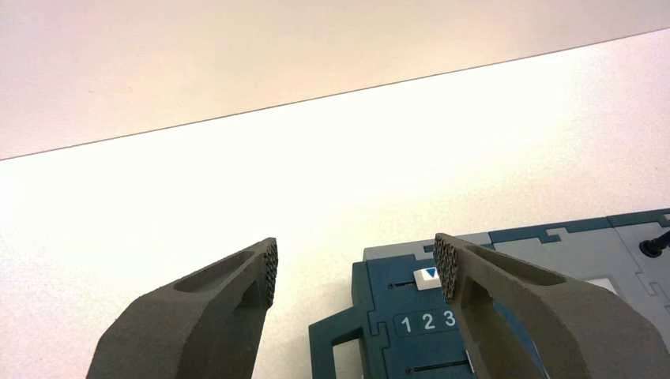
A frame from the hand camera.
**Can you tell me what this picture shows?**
Two dark gripper fingers are open above a pale surface, with a dark teal and grey board of interlocking panels, marked 1 2 3 and fitted with a white slider, at the lower right.

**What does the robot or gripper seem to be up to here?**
probably manipulating a slider on a task board

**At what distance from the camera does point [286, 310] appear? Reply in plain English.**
The depth at point [286, 310] is 13.0 inches.

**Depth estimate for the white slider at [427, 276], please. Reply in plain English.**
The distance from the camera to the white slider at [427, 276] is 9.7 inches.

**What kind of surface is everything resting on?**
a plain white tabletop

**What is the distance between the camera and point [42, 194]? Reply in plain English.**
The z-distance from the camera to point [42, 194] is 16.5 inches.

